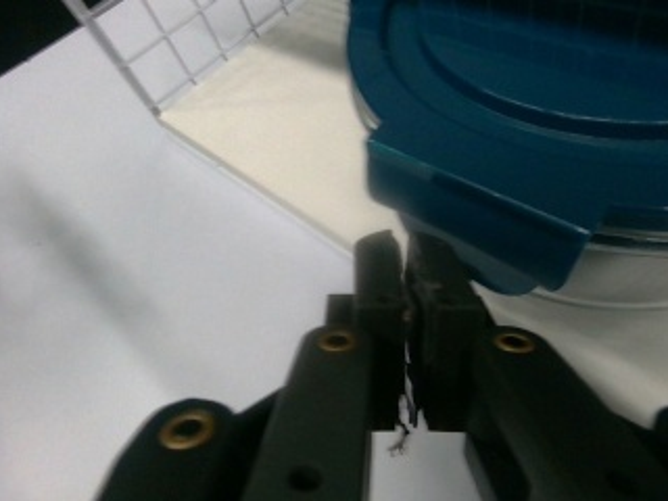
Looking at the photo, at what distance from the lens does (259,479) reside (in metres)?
0.05

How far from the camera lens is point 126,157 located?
0.873 feet

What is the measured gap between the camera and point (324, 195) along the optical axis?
18.8cm

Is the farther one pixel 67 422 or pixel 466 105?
pixel 67 422

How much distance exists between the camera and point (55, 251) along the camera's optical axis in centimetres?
23.6

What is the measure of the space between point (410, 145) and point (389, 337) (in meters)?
0.05

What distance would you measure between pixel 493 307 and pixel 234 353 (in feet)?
0.32

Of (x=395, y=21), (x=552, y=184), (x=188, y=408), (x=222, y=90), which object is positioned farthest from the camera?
(x=222, y=90)

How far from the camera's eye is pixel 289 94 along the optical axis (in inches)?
9.22

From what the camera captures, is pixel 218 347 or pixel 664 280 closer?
pixel 664 280

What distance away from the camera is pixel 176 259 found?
210 millimetres

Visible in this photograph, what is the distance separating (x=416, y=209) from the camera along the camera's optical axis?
0.09 meters

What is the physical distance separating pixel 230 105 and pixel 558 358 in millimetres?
218

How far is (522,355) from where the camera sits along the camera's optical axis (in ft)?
0.22

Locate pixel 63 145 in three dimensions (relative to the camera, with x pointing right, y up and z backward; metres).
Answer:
(-0.170, 0.066, -0.291)

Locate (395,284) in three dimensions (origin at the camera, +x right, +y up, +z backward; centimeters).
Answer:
(1.1, -0.6, -8.3)

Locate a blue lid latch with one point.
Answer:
[476,224]

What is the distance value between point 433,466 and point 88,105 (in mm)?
311
